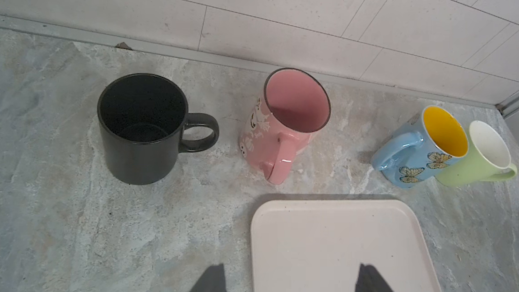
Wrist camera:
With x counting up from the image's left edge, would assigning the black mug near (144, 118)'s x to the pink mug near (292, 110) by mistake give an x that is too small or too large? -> Too small
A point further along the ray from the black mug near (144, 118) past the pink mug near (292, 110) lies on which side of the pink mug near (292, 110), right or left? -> Right
